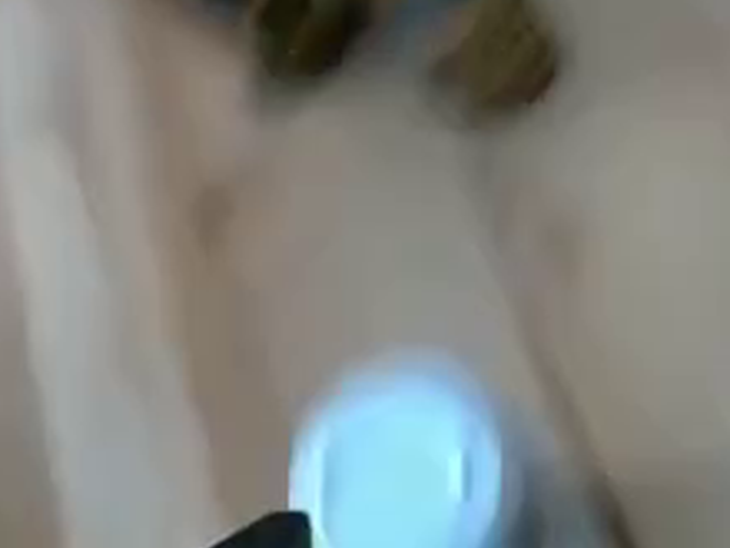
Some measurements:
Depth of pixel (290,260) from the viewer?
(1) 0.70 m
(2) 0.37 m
(2) 0.37 m
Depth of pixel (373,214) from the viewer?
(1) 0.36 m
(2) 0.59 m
(1) 0.36 m
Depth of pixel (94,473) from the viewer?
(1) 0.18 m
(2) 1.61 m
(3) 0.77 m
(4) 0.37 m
(4) 0.37 m
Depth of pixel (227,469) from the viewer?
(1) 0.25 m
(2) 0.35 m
(2) 0.35 m
